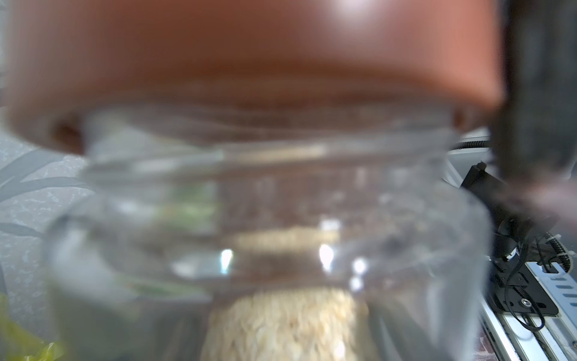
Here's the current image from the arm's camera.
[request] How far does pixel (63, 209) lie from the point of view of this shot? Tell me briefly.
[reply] Its depth is about 43.3 cm.
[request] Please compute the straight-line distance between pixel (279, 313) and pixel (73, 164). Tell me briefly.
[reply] My estimate is 59.5 cm.
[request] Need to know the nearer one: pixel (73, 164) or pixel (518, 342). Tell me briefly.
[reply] The closer one is pixel (518, 342).
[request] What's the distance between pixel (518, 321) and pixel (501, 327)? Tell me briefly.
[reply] Estimated: 2.2 cm.
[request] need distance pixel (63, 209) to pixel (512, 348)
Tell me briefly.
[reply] Roughly 80.2 cm in a straight line.
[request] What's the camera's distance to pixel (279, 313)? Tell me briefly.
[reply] Roughly 11.8 cm.
